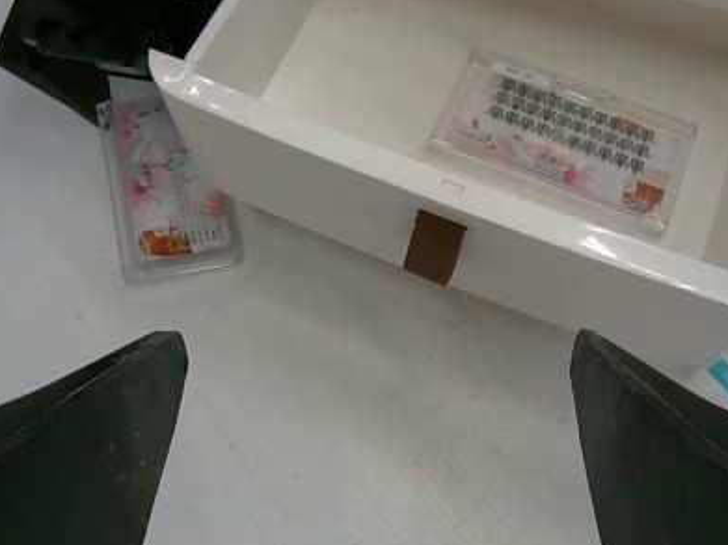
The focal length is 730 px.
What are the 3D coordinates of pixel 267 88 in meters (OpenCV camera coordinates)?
(-0.049, -0.094, 0.375)

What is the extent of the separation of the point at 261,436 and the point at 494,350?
132 millimetres

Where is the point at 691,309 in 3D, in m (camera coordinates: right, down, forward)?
(0.123, 0.014, 0.266)

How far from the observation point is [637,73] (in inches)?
14.01

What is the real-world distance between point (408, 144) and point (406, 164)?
81 mm

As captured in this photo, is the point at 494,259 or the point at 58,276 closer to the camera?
the point at 494,259

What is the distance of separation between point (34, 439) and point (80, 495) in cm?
1.7

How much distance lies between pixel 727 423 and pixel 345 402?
301 millimetres

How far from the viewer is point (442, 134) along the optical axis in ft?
1.16

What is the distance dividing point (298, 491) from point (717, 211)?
24.5 centimetres

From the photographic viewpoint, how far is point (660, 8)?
344mm

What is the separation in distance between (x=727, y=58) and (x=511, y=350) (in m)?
0.19

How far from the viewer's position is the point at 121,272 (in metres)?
0.42

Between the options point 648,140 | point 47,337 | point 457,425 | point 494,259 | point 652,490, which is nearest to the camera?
point 652,490

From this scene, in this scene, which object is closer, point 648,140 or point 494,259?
point 494,259

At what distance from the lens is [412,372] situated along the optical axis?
0.39 meters

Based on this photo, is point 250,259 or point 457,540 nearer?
point 457,540

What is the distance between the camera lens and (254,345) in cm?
40.0

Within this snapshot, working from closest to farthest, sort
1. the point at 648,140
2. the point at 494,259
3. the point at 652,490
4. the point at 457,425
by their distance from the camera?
the point at 652,490, the point at 494,259, the point at 648,140, the point at 457,425

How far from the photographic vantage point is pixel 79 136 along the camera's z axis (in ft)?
1.51

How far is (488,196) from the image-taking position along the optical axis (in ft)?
0.89

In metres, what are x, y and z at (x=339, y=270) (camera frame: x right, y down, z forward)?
(-0.013, -0.001, 0.418)

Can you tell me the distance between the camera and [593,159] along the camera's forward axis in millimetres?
346
